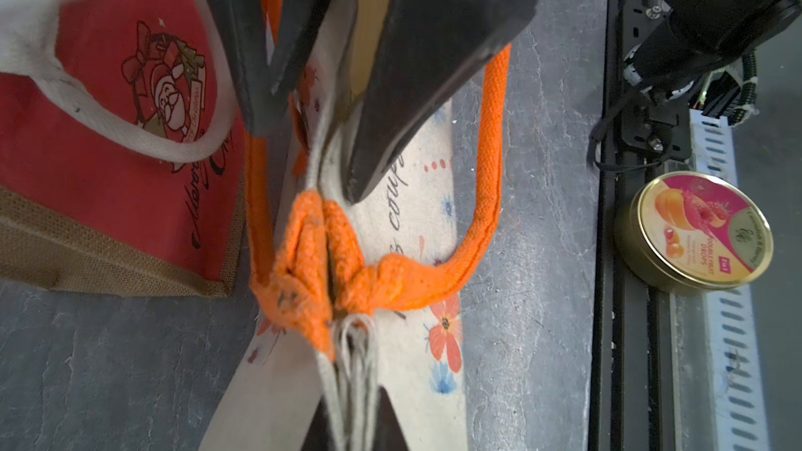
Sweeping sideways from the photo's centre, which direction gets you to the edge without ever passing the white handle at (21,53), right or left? right
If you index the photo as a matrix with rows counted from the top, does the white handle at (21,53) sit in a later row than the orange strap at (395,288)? no
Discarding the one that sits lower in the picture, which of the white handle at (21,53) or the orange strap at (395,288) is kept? the white handle
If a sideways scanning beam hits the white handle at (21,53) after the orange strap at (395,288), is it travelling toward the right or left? left
